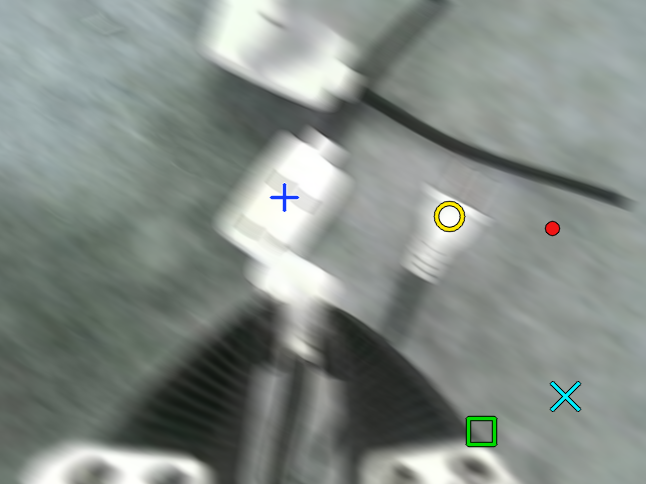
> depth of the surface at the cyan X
23 cm
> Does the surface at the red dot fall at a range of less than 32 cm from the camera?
yes
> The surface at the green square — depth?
23 cm
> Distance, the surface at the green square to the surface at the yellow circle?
11 cm
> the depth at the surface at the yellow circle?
20 cm
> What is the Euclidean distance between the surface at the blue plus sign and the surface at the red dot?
13 cm
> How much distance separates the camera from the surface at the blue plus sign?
18 cm
